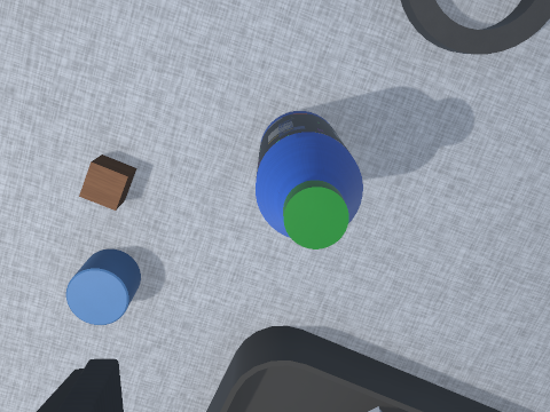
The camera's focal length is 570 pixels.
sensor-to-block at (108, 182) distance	39.9 cm
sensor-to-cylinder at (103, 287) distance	40.5 cm
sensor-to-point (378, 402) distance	47.8 cm
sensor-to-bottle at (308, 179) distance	27.4 cm
